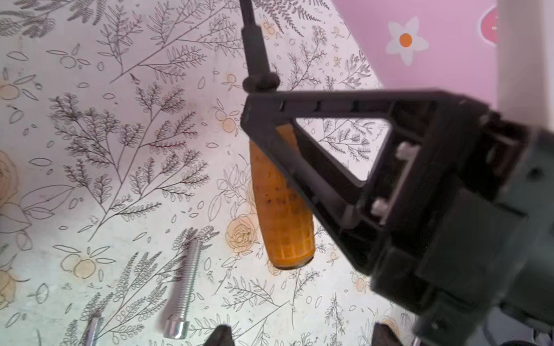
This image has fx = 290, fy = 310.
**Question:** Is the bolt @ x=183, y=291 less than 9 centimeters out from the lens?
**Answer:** No

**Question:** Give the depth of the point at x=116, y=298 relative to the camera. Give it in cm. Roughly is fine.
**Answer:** 20 centimeters

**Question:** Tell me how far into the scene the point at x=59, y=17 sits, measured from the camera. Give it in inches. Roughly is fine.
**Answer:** 8 inches

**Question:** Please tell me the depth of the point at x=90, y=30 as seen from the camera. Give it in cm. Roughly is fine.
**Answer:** 22 centimeters

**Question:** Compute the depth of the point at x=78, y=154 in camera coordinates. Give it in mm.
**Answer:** 202 millimeters

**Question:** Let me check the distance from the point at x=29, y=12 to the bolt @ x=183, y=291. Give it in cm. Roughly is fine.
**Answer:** 20 centimeters

